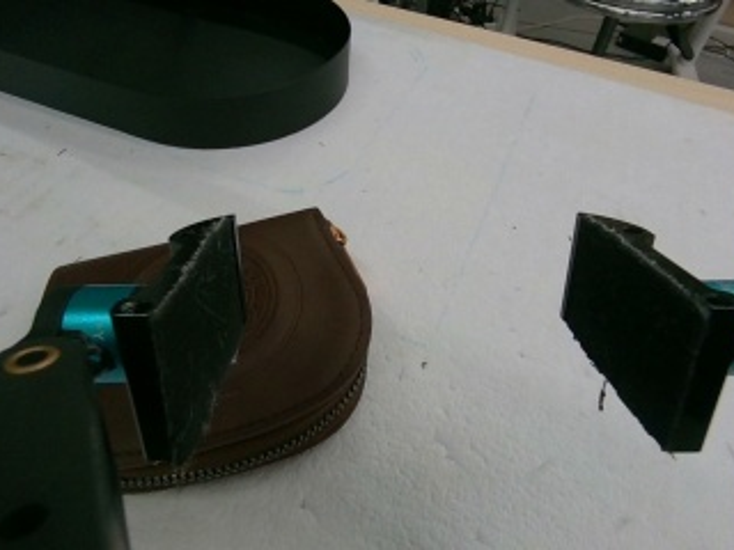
| depth at the pouch at (280,333) | 6.0 inches |
| the spot at pixel (693,285) range from camera | 3.2 inches |
| the spot at pixel (586,202) camera distance | 9.8 inches |
| d_depth(the spot at pixel (352,120), the spot at pixel (384,358)) | 4.0 inches |
| lens-to-spot at pixel (319,159) distance | 10.2 inches |
